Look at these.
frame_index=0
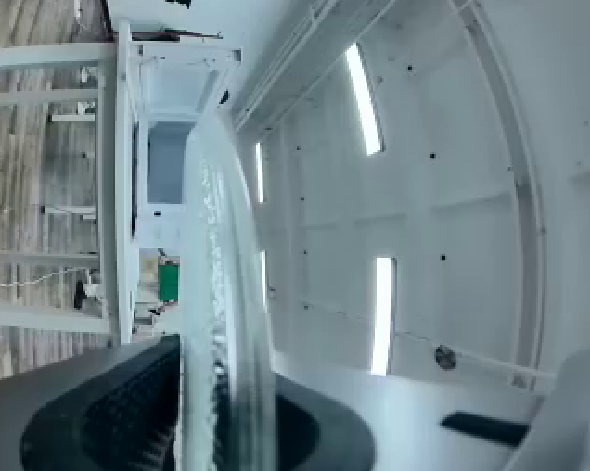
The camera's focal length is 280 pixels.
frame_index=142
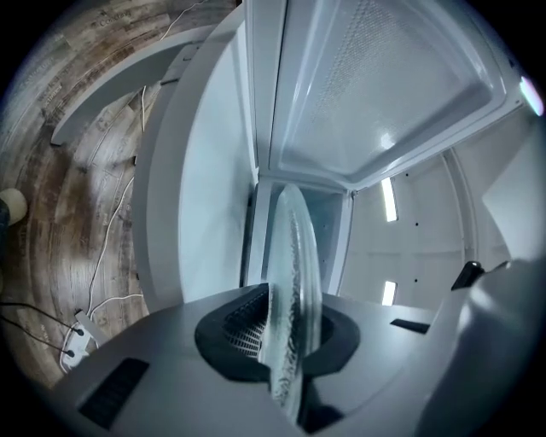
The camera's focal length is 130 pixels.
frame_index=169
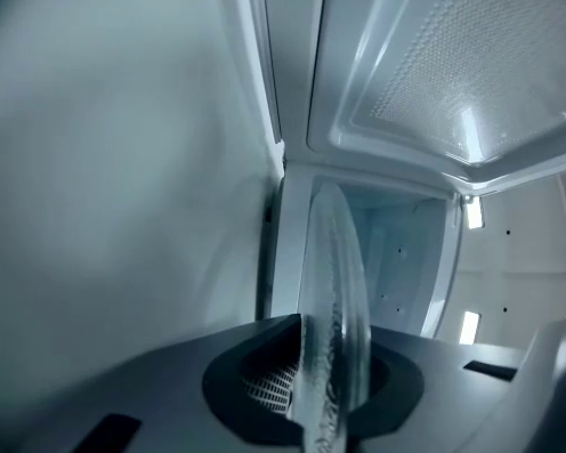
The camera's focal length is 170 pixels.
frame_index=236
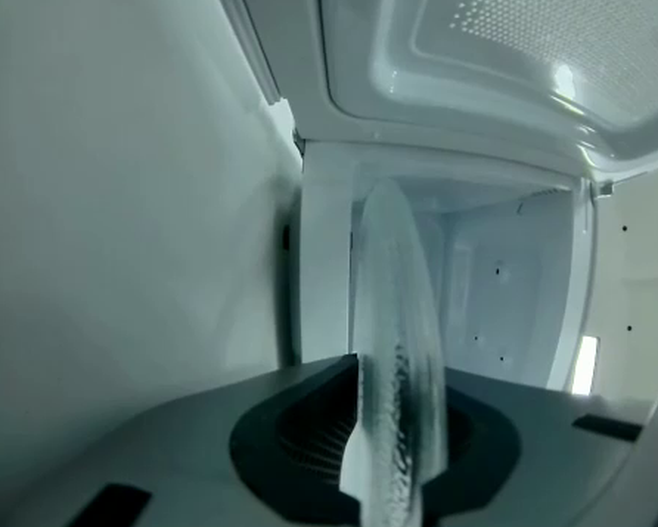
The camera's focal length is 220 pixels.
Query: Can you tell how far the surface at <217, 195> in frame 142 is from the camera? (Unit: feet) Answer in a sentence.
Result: I'd say 0.4 feet.
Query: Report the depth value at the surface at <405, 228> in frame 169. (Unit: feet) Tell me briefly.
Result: Maybe 0.8 feet.
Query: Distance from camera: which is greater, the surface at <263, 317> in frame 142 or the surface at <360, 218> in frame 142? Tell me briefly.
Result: The surface at <360, 218> in frame 142, by depth.
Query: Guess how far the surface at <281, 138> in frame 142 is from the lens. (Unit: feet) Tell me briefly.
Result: Somewhere near 0.5 feet.
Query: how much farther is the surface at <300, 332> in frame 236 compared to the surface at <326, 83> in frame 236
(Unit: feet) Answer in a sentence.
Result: Depth difference is 0.2 feet.
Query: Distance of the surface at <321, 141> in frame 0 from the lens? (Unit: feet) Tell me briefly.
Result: Close to 15.5 feet.
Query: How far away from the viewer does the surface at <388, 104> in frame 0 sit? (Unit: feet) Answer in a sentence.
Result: It's 11.5 feet away.
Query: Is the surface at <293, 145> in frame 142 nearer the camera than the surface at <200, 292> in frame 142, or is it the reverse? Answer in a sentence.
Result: It looks like the surface at <200, 292> in frame 142 is nearer.
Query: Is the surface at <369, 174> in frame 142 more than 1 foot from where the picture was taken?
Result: no
